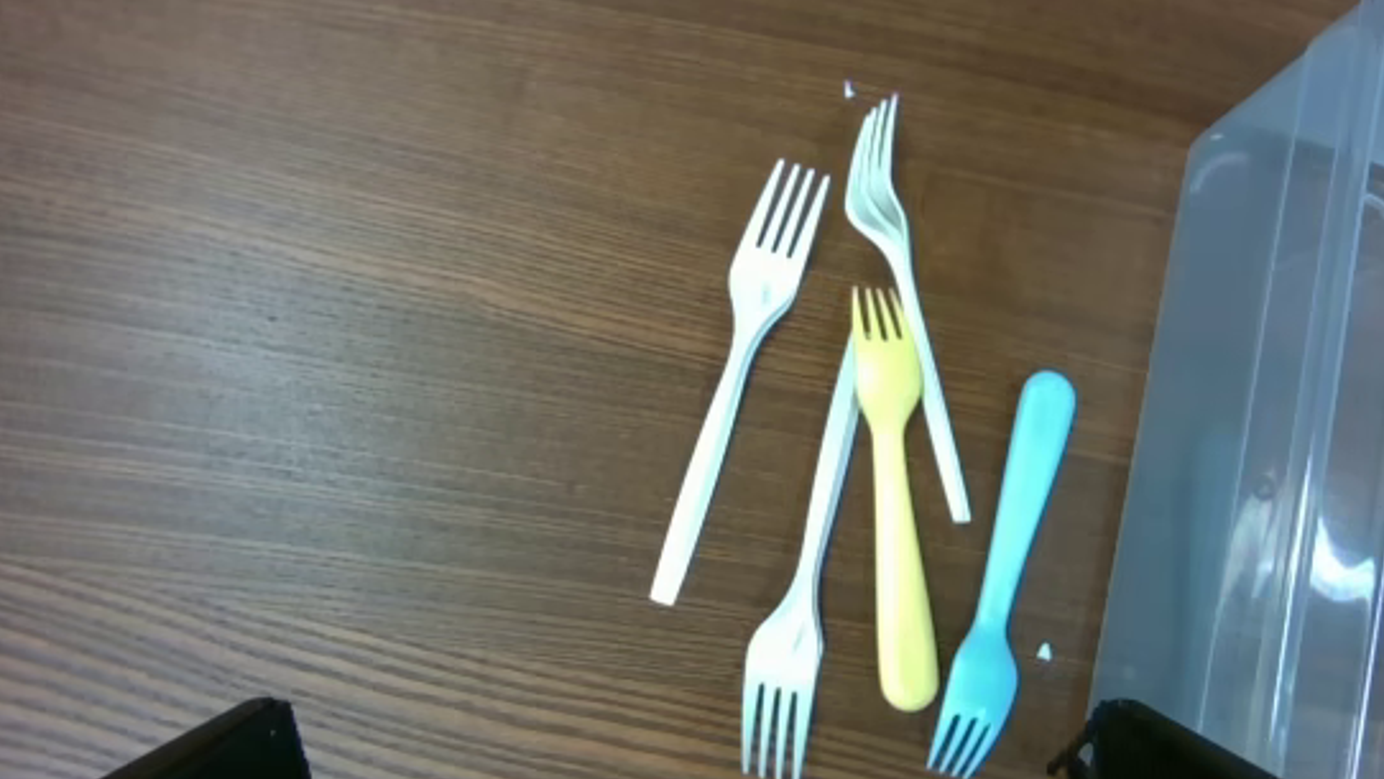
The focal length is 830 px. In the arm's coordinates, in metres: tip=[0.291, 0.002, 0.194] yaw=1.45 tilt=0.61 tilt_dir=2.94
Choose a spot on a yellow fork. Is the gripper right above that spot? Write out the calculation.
Yellow fork: at (884, 346)
Where the gripper would land: (664, 624)
Gap right in the image ≈ 0.082 m
Gap up in the image ≈ 0.105 m
Image right, in the arm's axes = (cos(yaw), sin(yaw)) = (cos(1.45), sin(1.45)) = (0.121, 0.993)
Image up, in the arm's axes = (-sin(yaw), cos(yaw)) = (-0.993, 0.121)
Move = gap right × image right + gap up × image up = 0.082 × (0.121, 0.993) + 0.105 × (-0.993, 0.121) = (-0.094, 0.094) m
Target = tip + move = (0.291, 0.002) + (-0.094, 0.094) = (0.197, 0.096) m
Distance to move = √((-0.094)² + 0.094²) = 0.133 m
Lined up (within 0.02 m)? 0.133 ≥ 0.02, so no
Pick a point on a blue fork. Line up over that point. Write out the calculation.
Blue fork: at (981, 695)
Where the gripper would land: (664, 624)
Gap right in the image ≈ 0.116 m
Gap up in the image ≈ -0.024 m
Image right, in the arm's axes = (cos(yaw), sin(yaw)) = (cos(1.45), sin(1.45)) = (0.121, 0.993)
Image up, in the arm's axes = (-sin(yaw), cos(yaw)) = (-0.993, 0.121)
Move = gap right × image right + gap up × image up = 0.116 × (0.121, 0.993) + (-0.024) × (-0.993, 0.121) = (0.038, 0.112) m
Target = tip + move = (0.291, 0.002) + (0.038, 0.112) = (0.329, 0.114) m
Distance to move = √(0.038² + 0.112²) = 0.118 m
Lined up to begin with (within 0.02 m)? 0.118 ≥ 0.02, so no
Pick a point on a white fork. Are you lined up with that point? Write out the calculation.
White fork: at (769, 261)
Where the gripper would land: (664, 624)
Gap right in the image ≈ 0.039 m
Gap up in the image ≈ 0.137 m
Image right, in the arm's axes = (cos(yaw), sin(yaw)) = (cos(1.45), sin(1.45)) = (0.121, 0.993)
Image up, in the arm's axes = (-sin(yaw), cos(yaw)) = (-0.993, 0.121)
Move = gap right × image right + gap up × image up = 0.039 × (0.121, 0.993) + 0.137 × (-0.993, 0.121) = (-0.131, 0.055) m
Target = tip + move = (0.291, 0.002) + (-0.131, 0.055) = (0.160, 0.057) m
Distance to move = √((-0.131)² + 0.055²) = 0.142 m
Lined up (within 0.02 m)? 0.142 ≥ 0.02, so no
